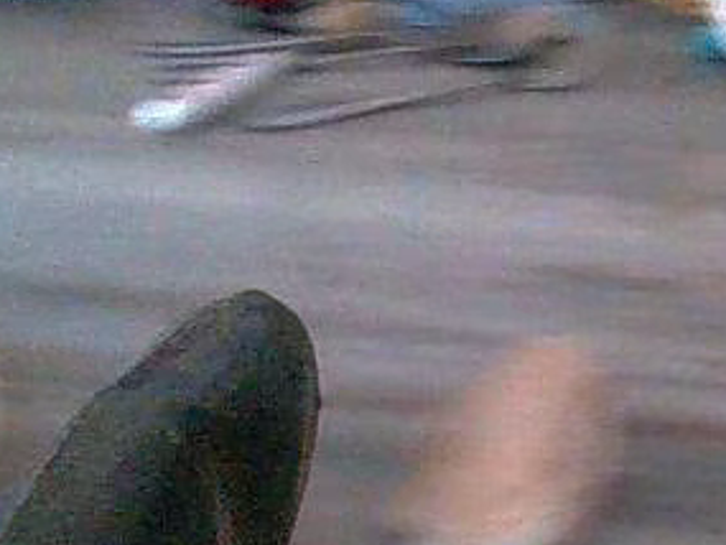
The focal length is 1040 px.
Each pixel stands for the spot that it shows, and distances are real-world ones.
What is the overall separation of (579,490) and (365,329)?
0.083 meters

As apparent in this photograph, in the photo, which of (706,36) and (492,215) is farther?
(706,36)

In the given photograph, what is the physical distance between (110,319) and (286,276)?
0.049 m

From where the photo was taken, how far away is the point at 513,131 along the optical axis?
409 millimetres

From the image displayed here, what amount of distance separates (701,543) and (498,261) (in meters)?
0.125

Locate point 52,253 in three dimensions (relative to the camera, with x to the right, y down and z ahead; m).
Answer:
(-0.087, -0.005, 0.313)

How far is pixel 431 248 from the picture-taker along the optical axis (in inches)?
12.66

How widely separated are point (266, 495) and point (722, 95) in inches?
16.43

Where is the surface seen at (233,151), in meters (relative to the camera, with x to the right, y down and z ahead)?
(-0.045, -0.043, 0.381)

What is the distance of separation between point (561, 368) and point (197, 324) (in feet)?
0.531

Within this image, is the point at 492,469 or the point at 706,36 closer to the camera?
the point at 492,469

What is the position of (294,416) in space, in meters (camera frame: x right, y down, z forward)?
(-0.006, 0.013, 0.096)

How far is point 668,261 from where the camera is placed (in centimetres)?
31.9

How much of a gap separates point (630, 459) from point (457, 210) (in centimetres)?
13.2

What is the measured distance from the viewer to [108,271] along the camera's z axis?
11.99 inches

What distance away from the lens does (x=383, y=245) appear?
1.058 ft

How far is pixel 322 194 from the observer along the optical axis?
353mm

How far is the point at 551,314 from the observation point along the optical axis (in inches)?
11.35

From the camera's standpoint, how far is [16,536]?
67 millimetres

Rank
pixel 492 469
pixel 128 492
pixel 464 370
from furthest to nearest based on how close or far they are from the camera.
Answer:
1. pixel 464 370
2. pixel 492 469
3. pixel 128 492

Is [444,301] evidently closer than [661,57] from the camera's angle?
Yes

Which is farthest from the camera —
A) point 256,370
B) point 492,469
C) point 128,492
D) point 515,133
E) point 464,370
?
point 515,133

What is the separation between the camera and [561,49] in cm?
49.8
